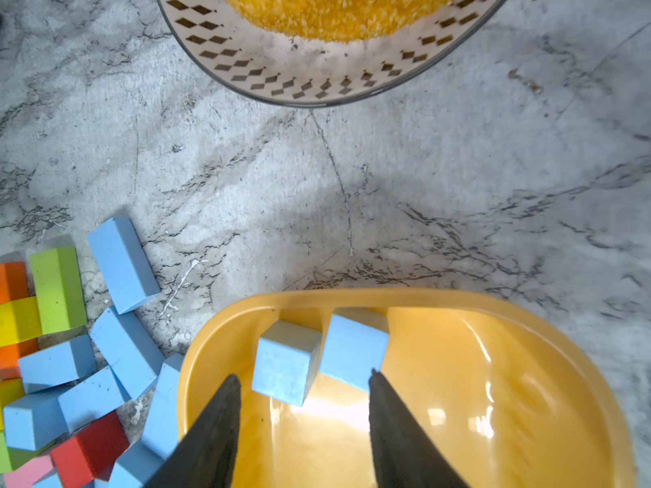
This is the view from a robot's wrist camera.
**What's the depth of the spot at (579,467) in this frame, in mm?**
108 millimetres from the camera.

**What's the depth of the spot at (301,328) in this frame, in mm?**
167 millimetres from the camera.

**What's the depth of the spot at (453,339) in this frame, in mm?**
159 millimetres from the camera.

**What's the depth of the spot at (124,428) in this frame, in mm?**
210 millimetres from the camera.

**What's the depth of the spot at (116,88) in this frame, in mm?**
200 millimetres from the camera.

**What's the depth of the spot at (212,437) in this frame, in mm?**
67 millimetres from the camera.

